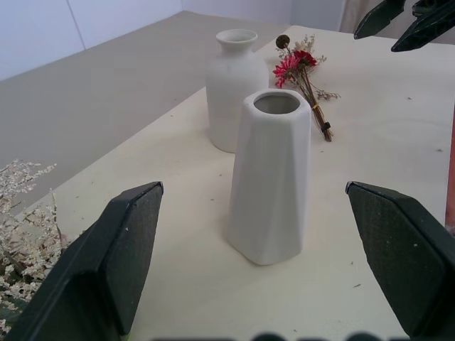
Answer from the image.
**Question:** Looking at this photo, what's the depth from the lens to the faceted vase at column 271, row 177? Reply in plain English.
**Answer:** The estimated depth of the faceted vase at column 271, row 177 from the camera is 7.5 inches.

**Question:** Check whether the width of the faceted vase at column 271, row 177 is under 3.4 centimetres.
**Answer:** no

